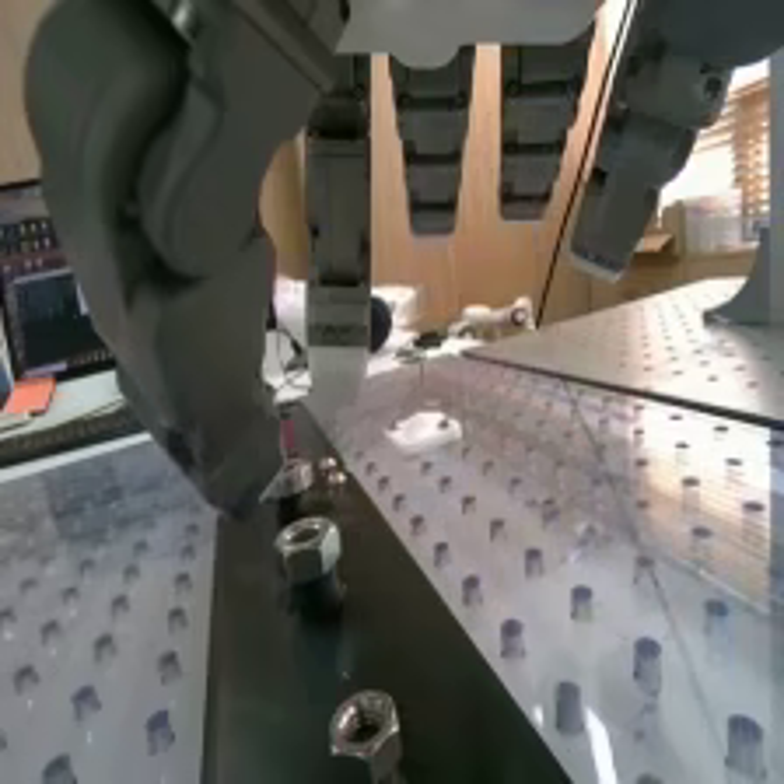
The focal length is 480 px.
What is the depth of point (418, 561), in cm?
18.0
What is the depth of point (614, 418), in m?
0.27
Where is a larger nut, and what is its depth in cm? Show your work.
Location: (365, 729)
Edge pixels: (330, 735), (400, 735)
Apparent size = 400 - 330 = 70 px
True size ≈ 1.3 cm
Depth = focal length × true size / apparent size = 480 × 1.3 / 70 = 8.9 cm
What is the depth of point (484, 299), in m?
3.08
